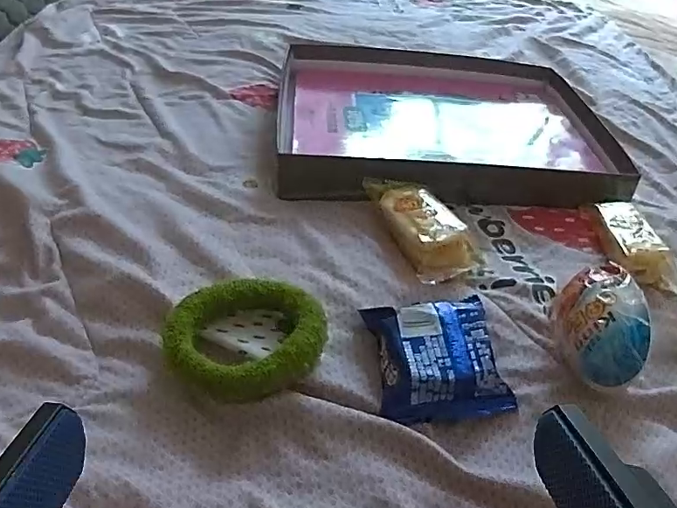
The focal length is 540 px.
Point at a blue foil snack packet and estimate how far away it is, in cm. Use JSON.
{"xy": [436, 348], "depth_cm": 25.9}
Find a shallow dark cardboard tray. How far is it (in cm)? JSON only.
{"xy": [305, 175], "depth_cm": 38.7}
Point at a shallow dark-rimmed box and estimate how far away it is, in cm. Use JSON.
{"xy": [485, 131], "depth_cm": 48.2}
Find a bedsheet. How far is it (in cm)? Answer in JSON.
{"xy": [18, 273], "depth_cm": 30.5}
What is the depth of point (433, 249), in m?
0.322
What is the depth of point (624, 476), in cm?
7.8
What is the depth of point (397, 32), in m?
0.657
